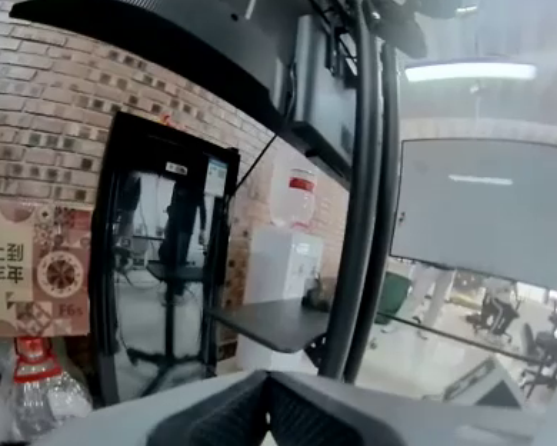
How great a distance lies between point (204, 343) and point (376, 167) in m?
0.628

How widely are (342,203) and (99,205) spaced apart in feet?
6.498

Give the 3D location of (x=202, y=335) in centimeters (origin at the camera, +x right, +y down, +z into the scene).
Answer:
(-22.3, 32.6, 54.6)

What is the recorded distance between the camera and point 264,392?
8.5 cm

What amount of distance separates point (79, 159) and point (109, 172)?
0.382 metres

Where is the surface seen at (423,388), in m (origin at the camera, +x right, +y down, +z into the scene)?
(0.995, 1.014, 1.018)

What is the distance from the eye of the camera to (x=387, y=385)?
104.8 centimetres

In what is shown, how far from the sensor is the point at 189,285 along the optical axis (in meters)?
0.520

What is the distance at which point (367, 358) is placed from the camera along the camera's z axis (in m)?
1.410

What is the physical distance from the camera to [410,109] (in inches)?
105.20

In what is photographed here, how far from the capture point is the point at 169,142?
47.4cm

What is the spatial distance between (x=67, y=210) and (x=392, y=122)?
77.9cm

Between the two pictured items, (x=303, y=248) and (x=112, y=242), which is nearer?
(x=112, y=242)

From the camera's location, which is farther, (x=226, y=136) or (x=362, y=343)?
(x=226, y=136)

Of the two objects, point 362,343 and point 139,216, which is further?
point 362,343

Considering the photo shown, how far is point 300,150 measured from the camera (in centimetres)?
44.1

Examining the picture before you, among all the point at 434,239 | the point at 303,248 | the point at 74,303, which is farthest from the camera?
the point at 434,239

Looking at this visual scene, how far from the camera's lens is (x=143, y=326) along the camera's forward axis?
1.379ft

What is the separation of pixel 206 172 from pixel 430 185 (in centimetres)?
150.2

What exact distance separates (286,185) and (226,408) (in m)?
1.022

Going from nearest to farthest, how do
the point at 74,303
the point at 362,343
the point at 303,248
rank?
the point at 74,303
the point at 362,343
the point at 303,248

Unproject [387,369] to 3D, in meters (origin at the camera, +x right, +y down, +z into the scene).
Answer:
(0.823, 1.009, 1.248)

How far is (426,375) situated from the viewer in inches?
46.53
